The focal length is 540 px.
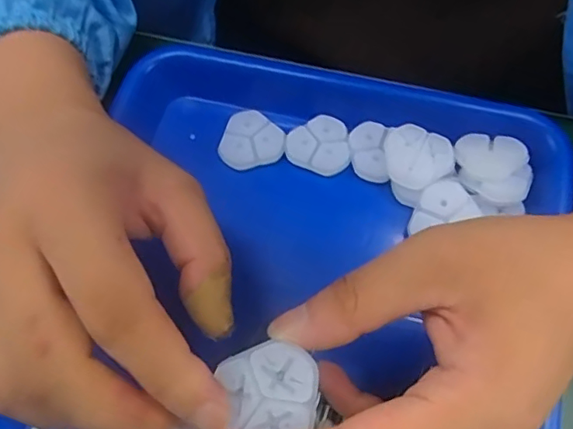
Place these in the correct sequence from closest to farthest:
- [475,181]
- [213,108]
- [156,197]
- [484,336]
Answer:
1. [484,336]
2. [156,197]
3. [475,181]
4. [213,108]

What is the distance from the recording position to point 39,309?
17.1cm

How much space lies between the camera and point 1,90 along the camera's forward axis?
250 mm

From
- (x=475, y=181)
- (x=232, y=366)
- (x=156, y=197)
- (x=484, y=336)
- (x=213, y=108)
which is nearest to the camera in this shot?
(x=484, y=336)

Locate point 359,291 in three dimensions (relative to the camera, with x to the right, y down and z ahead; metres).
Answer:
(0.025, 0.026, 0.181)

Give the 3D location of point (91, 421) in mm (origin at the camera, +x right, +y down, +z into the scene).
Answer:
(-61, 65, 170)

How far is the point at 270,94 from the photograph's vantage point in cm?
33.9

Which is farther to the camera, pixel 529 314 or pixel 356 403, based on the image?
pixel 356 403

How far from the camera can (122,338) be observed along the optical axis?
164 millimetres

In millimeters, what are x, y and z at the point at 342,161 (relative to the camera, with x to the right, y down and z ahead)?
(31, -29, 302)

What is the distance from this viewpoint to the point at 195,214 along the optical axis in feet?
0.721

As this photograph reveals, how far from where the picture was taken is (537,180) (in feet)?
0.910

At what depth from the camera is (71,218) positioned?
17.6cm

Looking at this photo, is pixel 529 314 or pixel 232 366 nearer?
pixel 529 314

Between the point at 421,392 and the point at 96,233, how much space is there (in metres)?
0.113

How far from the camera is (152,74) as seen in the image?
32.4 centimetres

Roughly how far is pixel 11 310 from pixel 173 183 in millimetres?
77

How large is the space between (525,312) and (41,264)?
0.501 ft

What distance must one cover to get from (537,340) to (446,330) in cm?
2.8

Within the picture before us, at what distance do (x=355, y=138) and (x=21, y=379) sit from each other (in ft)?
0.672

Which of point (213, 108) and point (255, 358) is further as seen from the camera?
point (213, 108)

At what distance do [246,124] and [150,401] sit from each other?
180mm

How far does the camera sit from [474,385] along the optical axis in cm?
15.5
